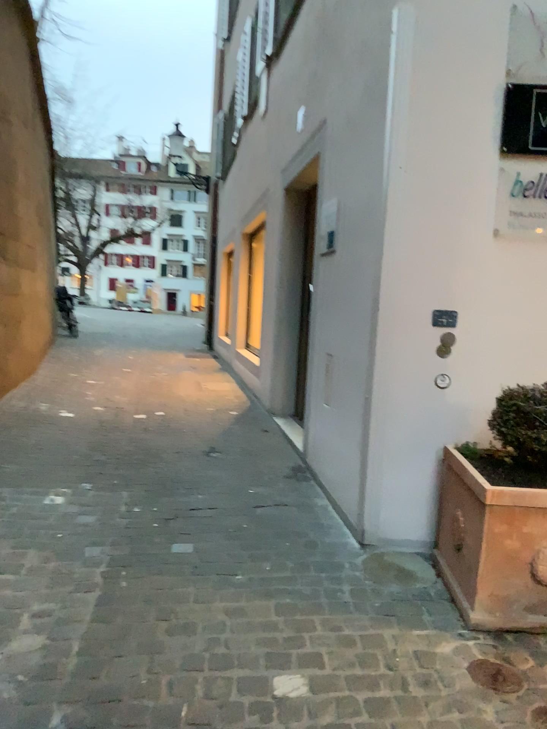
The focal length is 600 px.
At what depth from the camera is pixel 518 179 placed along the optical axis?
2.74 m

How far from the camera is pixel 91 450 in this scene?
4.30 m

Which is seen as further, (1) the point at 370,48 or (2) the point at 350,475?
(1) the point at 370,48

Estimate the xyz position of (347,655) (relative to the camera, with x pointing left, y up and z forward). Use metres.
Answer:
(-0.25, -1.01, 2.04)

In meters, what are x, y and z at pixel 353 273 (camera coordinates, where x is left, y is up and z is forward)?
(-0.41, 0.42, 3.06)

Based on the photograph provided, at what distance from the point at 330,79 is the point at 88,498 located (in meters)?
3.08

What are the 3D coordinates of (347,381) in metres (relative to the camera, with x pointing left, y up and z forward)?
(-0.37, -0.12, 3.00)

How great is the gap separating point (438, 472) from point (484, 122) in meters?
1.60

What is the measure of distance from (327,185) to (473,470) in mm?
2220

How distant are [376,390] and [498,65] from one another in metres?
1.55

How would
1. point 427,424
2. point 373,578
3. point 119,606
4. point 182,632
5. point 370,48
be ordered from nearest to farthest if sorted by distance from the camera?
point 182,632, point 119,606, point 373,578, point 427,424, point 370,48

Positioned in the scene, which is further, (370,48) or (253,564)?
(370,48)

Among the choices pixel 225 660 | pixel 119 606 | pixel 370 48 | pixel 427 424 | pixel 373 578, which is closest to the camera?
pixel 225 660

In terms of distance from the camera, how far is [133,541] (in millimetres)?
2875

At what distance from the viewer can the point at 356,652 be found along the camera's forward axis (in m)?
2.06

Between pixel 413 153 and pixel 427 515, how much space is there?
1677 mm

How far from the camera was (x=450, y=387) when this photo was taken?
2.81 meters

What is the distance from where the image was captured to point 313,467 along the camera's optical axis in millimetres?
3941

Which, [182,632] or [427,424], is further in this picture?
[427,424]

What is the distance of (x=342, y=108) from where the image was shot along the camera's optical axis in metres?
3.79

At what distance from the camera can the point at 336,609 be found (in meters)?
2.33

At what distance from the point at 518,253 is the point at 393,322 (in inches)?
25.4

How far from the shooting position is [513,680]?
194 cm
